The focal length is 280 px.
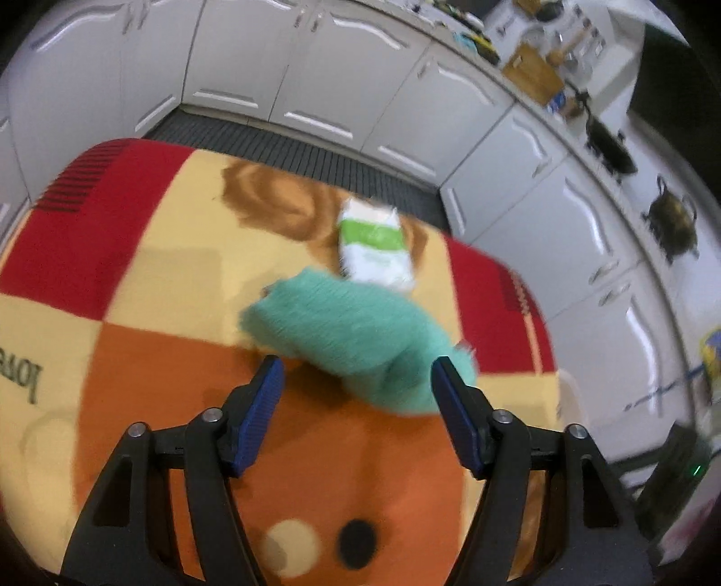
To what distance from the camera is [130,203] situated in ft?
0.482

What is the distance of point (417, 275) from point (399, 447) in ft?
0.465

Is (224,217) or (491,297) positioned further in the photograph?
(491,297)

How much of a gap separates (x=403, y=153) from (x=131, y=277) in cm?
131.9

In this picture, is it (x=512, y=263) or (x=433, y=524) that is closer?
(x=433, y=524)

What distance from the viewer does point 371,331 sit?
0.412 feet

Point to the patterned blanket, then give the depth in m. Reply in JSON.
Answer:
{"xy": [148, 252], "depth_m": 0.142}

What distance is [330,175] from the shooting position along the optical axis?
3.619 ft

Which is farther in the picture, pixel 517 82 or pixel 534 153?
pixel 517 82

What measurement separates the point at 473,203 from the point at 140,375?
1.250m

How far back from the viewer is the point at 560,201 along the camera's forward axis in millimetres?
676

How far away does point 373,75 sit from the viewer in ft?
2.819

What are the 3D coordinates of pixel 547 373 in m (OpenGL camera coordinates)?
(0.232, -0.094, -0.270)

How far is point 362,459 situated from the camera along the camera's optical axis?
143 mm

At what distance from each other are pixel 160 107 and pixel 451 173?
140.5cm

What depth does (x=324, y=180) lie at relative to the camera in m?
1.074

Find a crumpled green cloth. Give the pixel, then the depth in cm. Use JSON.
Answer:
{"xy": [360, 342], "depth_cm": 12.5}

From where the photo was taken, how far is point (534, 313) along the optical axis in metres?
0.315

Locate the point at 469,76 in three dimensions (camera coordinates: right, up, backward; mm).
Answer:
(466, 908, -813)
